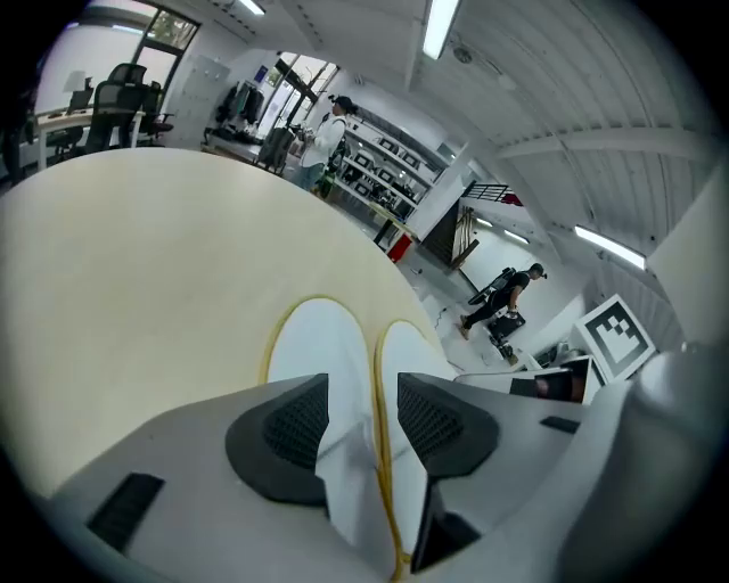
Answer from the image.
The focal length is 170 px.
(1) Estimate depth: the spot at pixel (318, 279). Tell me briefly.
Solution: Estimated at 25 cm.
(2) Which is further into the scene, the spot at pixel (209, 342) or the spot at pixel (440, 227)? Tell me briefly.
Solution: the spot at pixel (440, 227)
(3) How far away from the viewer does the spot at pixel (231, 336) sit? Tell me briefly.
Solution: Looks like 13 cm.
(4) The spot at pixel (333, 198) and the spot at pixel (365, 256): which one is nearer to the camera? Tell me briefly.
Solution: That would be the spot at pixel (365, 256).
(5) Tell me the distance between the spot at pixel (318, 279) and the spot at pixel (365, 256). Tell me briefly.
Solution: Roughly 19 cm.
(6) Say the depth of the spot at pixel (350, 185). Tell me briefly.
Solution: Roughly 266 cm.
